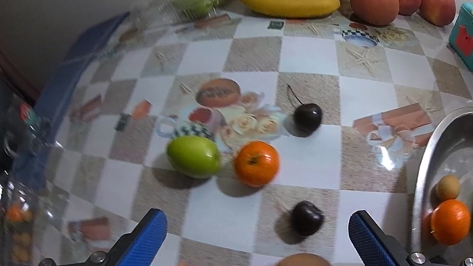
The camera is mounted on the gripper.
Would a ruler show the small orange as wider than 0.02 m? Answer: yes
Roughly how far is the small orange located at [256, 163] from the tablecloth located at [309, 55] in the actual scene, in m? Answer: around 0.151 m
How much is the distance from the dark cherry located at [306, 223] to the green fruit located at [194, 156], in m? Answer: around 0.104 m
